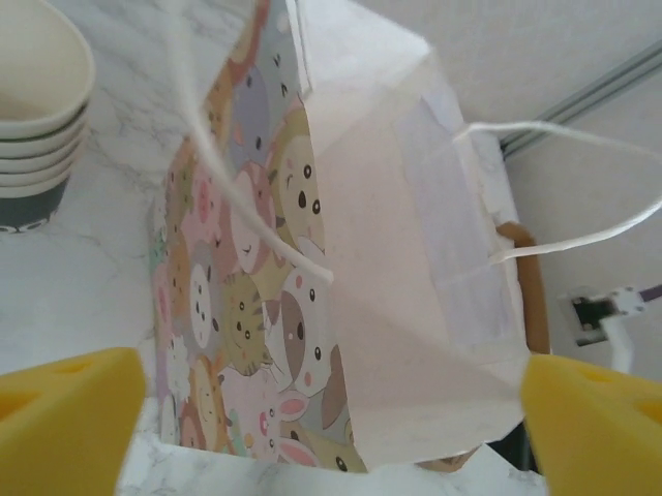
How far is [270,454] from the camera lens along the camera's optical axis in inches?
6.92

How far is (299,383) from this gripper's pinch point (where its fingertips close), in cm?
6.7

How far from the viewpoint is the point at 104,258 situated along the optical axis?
1.155 feet

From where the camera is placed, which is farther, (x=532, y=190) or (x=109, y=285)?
(x=532, y=190)

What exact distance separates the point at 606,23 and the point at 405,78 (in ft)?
1.86

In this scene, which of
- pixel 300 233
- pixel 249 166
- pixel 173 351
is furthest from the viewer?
pixel 173 351

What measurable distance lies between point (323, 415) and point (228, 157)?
0.14 metres

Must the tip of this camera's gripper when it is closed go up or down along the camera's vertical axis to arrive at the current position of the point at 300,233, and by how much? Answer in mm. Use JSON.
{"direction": "up", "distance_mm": 35}

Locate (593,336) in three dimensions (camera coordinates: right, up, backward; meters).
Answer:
(0.189, -0.065, -0.287)

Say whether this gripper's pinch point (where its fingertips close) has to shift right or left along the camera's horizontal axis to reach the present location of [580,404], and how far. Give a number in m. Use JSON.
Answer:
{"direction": "right", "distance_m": 0.045}

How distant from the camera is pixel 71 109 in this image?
203mm

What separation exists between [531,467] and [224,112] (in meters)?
0.29

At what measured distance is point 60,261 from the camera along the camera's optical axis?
1.090 feet

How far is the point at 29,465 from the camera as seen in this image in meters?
0.06

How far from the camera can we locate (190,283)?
264 millimetres

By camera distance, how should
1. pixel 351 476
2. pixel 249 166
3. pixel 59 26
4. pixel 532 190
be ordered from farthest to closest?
1. pixel 532 190
2. pixel 351 476
3. pixel 59 26
4. pixel 249 166

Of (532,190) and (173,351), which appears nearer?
(173,351)

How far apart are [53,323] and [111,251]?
74mm

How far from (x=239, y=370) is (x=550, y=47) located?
71.7 centimetres

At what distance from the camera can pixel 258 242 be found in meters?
0.19

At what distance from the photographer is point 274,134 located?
0.584 feet

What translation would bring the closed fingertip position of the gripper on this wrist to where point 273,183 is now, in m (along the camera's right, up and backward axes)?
(-0.026, 0.057, -0.083)

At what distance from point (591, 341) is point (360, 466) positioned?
0.791 feet

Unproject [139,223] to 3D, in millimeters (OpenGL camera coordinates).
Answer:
(-179, 21, -379)

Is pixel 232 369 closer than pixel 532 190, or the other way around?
pixel 232 369

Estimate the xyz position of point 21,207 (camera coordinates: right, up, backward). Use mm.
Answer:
(-206, 26, -267)

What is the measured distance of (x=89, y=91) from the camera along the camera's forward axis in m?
0.21
